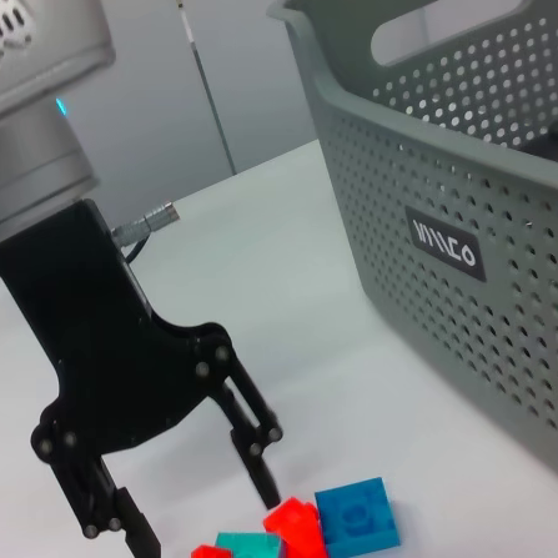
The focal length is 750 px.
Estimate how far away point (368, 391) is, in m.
0.407
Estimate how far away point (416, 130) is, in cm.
29.3
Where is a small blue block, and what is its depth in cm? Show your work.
Location: (356, 514)
Edge pixels: (322, 527), (391, 510)
Span in pixels = √((391 - 322)² + (527 - 510)²) = 71 px
Physical span ≈ 3.0 cm
Depth = focal length · physical span / span in pixels = 750 · 3.0 / 71 = 31.7 cm
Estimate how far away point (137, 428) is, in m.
0.292
